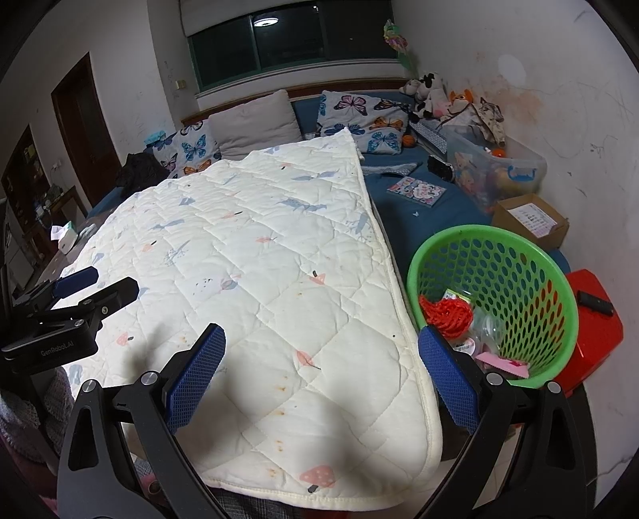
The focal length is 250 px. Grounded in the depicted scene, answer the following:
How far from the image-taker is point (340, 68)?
178.0cm

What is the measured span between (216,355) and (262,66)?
2676mm

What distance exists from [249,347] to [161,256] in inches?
10.26

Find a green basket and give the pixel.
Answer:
[559,288]

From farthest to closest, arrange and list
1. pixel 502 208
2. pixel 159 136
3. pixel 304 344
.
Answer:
pixel 159 136, pixel 502 208, pixel 304 344

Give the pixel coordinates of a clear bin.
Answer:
(531, 168)

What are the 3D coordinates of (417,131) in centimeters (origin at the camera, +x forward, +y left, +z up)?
(133.8, -61.4, 80.2)

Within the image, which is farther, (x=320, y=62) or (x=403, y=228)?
(x=320, y=62)

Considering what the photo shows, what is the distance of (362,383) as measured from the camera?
0.178m

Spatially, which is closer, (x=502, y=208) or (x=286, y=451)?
(x=286, y=451)

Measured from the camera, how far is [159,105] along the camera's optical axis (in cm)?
142.5

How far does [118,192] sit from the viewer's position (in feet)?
4.624

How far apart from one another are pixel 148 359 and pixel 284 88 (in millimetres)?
2361

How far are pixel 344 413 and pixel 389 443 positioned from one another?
0.044 m

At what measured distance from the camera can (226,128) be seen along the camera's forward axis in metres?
1.437

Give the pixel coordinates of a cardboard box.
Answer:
(515,211)

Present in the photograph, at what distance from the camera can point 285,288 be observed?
0.266 meters

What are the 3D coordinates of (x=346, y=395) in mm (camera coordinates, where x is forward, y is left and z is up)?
(172, -20, -109)

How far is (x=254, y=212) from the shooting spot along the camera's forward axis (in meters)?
0.399

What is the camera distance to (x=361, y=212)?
34.8 centimetres
